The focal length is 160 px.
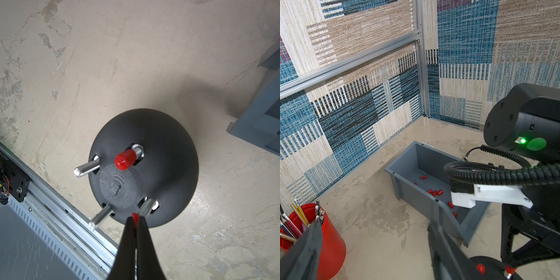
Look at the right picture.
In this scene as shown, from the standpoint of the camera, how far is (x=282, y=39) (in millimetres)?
350

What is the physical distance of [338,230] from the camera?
1.486 ft

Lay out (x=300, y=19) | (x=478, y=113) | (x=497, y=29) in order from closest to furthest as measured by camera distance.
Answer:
1. (x=300, y=19)
2. (x=497, y=29)
3. (x=478, y=113)

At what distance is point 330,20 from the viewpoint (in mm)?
441

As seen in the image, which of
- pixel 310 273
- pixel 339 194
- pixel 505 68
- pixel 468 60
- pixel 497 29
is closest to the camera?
pixel 310 273

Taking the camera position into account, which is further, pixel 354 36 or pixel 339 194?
pixel 339 194

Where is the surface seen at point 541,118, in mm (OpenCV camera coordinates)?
(111, -19, 192)

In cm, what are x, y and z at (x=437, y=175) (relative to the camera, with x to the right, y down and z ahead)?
(5.1, 11.1, 59.0)

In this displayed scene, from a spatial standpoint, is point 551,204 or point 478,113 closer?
point 551,204

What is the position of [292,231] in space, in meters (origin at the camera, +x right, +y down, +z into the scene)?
(-0.288, 0.199, 0.316)

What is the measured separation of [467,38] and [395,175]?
1.829ft

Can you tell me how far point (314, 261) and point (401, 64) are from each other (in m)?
0.778

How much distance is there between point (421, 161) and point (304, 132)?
419 mm

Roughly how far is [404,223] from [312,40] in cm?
56.9

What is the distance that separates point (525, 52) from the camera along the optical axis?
0.614 m

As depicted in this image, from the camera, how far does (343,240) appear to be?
1.423ft

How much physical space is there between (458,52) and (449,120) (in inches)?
12.58

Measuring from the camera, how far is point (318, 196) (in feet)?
1.788

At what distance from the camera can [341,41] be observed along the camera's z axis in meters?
0.487

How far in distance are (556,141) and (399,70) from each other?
665mm

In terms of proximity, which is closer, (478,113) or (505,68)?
(505,68)

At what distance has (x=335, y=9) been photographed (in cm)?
44.3

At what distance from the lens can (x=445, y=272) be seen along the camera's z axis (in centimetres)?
8.5
